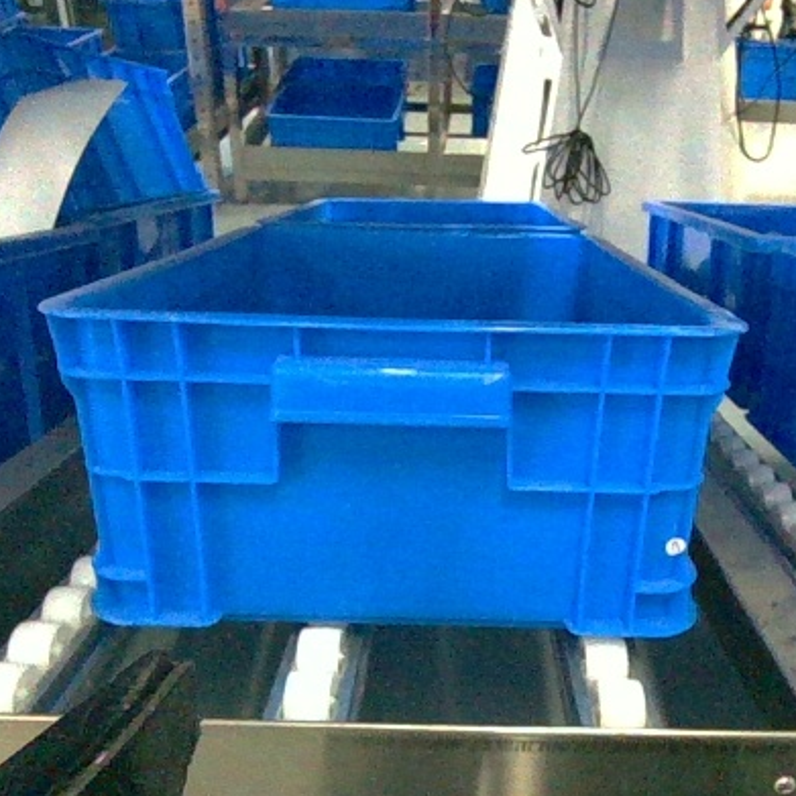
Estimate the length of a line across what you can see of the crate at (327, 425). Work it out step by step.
Real size ~ 29.1 cm
Endpoints: (82, 421), (705, 433)
Apparent size = sqrt((705 - 82)**2 + (433 - 421)**2) = 623 px
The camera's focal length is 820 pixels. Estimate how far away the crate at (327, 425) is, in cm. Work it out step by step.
Depth = focal length * real size / apparent size = 820 * 29.1 / 623 = 38.3 cm
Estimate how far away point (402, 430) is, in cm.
37.9
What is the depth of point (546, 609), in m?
0.424
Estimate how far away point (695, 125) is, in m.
1.498
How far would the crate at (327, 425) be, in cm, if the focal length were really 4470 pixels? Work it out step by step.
Depth = focal length * real size / apparent size = 4470 * 29.1 / 623 = 208.8 cm
